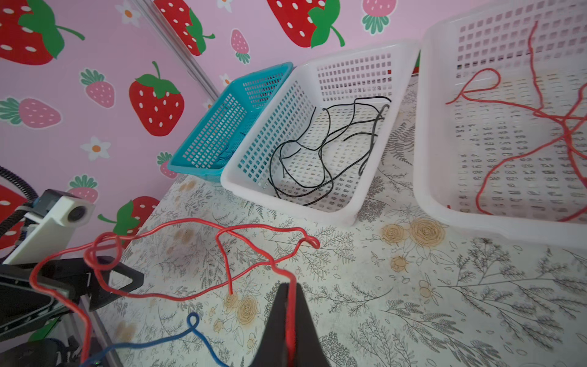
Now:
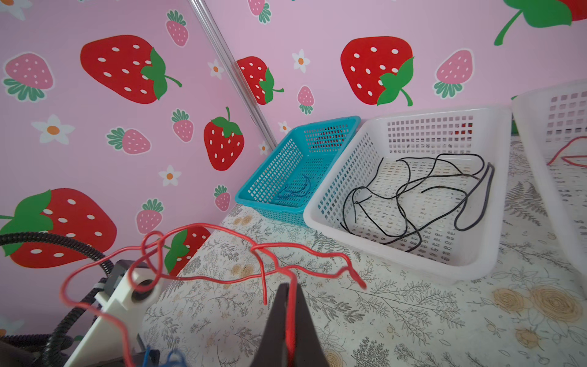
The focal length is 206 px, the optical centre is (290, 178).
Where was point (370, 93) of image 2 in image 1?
[302, 33]
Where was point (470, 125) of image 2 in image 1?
[389, 64]
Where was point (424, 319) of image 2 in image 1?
[325, 259]
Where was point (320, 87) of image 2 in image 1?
[251, 29]
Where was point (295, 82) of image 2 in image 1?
[223, 25]
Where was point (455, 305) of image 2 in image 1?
[351, 243]
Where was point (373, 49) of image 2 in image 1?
out of view
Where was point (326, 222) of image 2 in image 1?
[247, 181]
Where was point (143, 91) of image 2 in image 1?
[30, 48]
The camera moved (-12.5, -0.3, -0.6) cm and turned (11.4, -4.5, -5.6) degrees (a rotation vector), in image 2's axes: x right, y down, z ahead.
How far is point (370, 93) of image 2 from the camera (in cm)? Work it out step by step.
Same point in image 1: (302, 33)
Lens distortion: small, but non-square pixels can throw off triangulation
Depth by eye ≈ 58.5 cm
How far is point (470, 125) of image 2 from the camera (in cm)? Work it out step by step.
Same point in image 1: (389, 64)
Lens distortion: small, but non-square pixels can throw off triangulation
Depth by eye ≈ 40.9 cm
